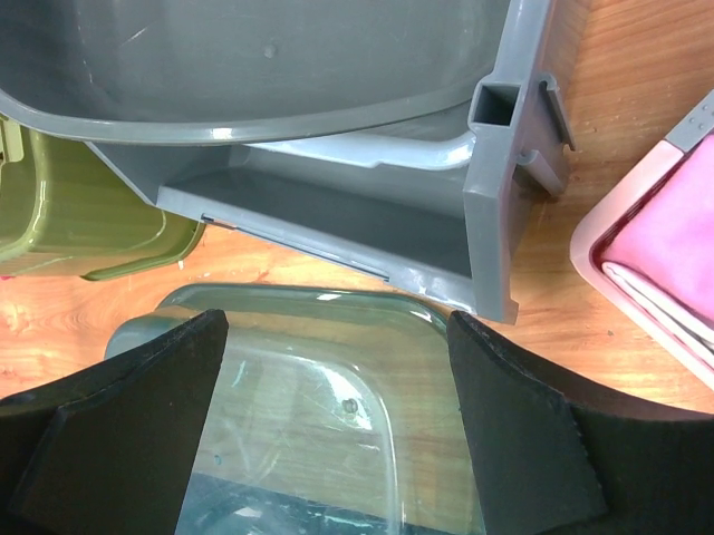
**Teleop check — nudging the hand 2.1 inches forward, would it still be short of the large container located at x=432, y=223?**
Yep

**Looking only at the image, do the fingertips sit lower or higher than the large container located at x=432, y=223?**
Lower

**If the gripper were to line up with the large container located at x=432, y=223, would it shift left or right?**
Right

